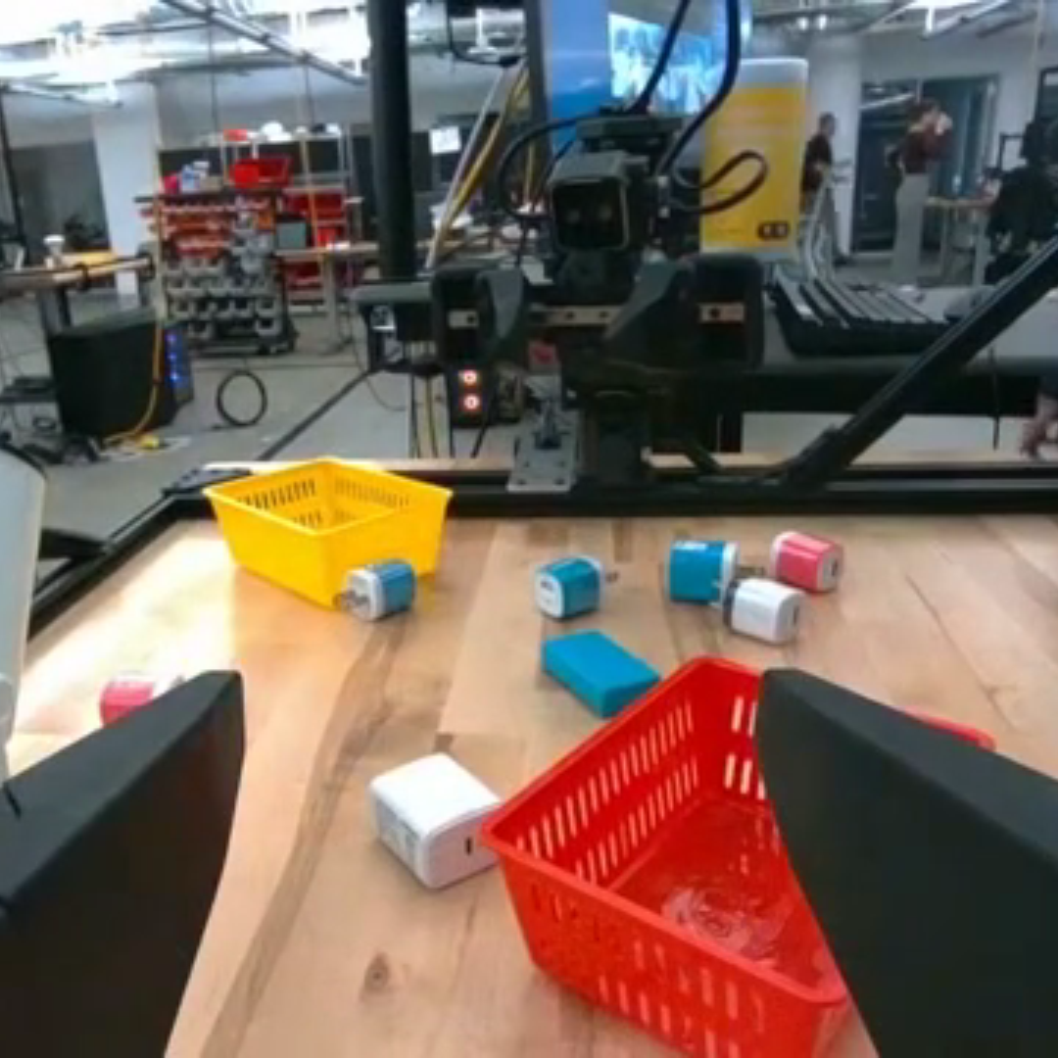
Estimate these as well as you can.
To grasp the white charger block at (433, 803), what opening width is needed? -> ~0.049 meters
How far from the camera would you say the white charger block at (433, 803) is? -> ~0.362 meters
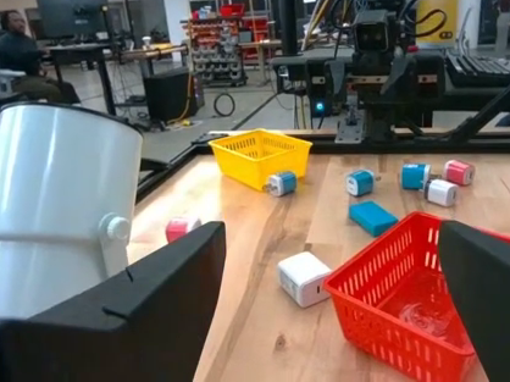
How far from the camera would you say the white charger block at (304, 271) is? -> ~0.364 meters
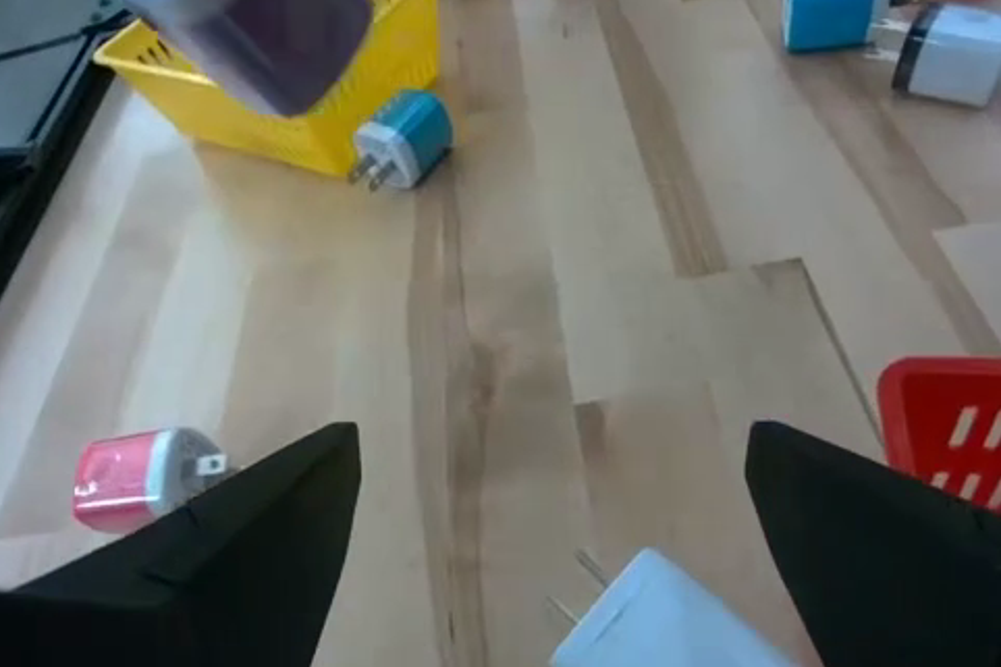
How far from the camera would you say the blue-and-white plug adapter at (403, 138) is? -> ~0.287 meters
